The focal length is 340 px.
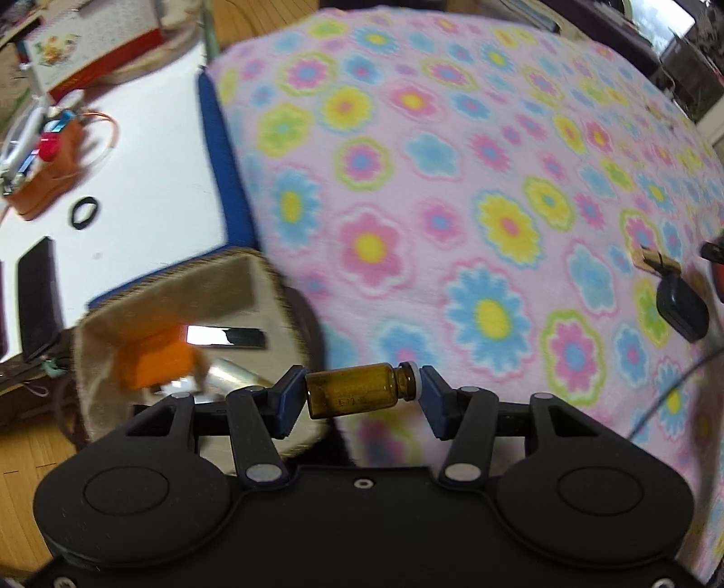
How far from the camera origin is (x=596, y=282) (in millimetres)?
248

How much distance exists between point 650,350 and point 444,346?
0.712 feet

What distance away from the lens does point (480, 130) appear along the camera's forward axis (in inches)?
11.32

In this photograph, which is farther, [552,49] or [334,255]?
[552,49]

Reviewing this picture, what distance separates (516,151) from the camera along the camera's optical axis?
28.6cm

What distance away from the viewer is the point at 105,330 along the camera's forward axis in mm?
274

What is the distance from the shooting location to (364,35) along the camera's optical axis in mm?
330

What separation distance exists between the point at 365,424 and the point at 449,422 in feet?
0.484

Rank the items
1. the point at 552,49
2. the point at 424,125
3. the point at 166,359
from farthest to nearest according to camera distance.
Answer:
the point at 552,49, the point at 166,359, the point at 424,125

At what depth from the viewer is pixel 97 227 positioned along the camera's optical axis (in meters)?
0.318

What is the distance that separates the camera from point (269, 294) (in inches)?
11.61

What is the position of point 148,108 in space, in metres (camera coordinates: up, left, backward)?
(0.294, 0.342, -0.390)

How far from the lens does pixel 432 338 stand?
0.230 meters

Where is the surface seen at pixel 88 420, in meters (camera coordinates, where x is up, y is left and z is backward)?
(-0.119, 0.265, -0.225)

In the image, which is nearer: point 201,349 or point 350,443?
point 350,443

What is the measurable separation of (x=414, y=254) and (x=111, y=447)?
0.217 m

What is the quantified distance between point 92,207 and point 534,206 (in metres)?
0.511

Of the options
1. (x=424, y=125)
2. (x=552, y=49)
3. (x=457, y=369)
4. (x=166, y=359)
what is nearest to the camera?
(x=457, y=369)

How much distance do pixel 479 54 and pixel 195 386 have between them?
0.562 m

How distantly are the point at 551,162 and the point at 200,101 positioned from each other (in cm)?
46.9

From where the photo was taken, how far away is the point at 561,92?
382 mm

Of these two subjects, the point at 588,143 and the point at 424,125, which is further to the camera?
the point at 588,143

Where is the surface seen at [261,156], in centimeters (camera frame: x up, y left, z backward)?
(13.6, 10.2, -30.1)
